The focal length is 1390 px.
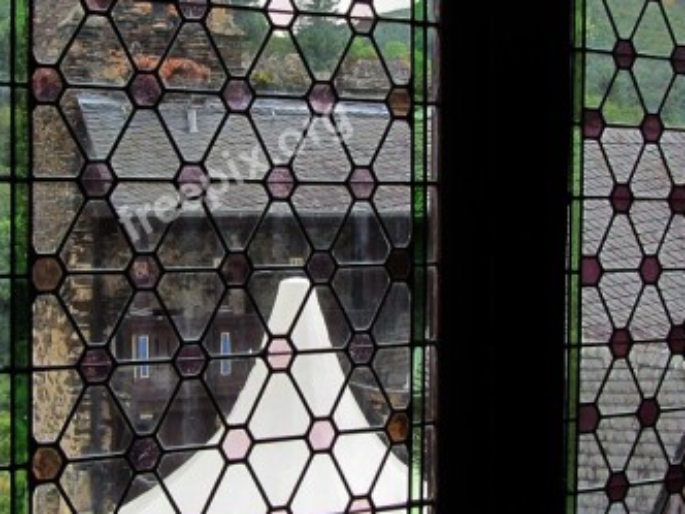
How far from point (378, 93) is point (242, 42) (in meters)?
0.28

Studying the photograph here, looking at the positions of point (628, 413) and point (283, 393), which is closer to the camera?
point (283, 393)

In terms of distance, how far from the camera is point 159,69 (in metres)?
2.20

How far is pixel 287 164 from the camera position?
232 centimetres

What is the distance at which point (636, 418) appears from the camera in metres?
2.79

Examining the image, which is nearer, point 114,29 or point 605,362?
point 114,29

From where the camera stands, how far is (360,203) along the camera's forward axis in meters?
2.40

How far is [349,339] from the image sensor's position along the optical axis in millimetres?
2390

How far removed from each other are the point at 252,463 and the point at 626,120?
1055mm

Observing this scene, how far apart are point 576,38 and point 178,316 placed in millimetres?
999

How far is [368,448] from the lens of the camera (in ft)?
7.91

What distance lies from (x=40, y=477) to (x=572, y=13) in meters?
1.33

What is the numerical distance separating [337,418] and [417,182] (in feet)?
1.45

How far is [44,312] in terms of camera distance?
2.10 meters

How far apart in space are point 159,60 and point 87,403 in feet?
1.81

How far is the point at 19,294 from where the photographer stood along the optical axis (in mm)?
2068

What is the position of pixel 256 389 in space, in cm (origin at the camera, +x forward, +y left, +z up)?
(229, 14, -22)

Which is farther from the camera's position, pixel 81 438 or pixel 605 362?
pixel 605 362

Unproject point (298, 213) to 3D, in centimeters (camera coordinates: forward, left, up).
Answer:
(233, 7, 7)

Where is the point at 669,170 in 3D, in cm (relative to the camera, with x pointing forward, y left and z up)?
(284, -66, 18)

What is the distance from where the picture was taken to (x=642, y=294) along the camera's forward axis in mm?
2797
